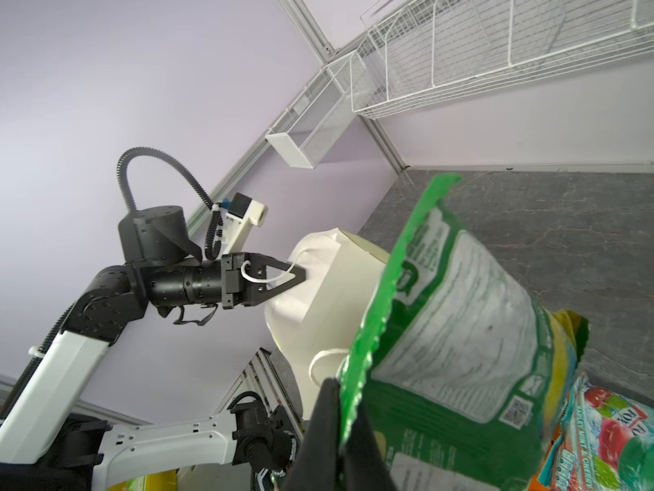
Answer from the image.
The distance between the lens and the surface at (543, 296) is 17.1 inches.
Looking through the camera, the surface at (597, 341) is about 14.3 inches away.
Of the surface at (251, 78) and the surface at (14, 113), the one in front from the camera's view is the surface at (14, 113).
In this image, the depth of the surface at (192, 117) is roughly 25.7 inches.
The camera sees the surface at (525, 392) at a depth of 4.3 inches.
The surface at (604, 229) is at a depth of 17.0 inches.
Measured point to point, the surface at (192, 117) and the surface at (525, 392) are 29.7 inches apart.
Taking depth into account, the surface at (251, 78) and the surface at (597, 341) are 32.7 inches apart.
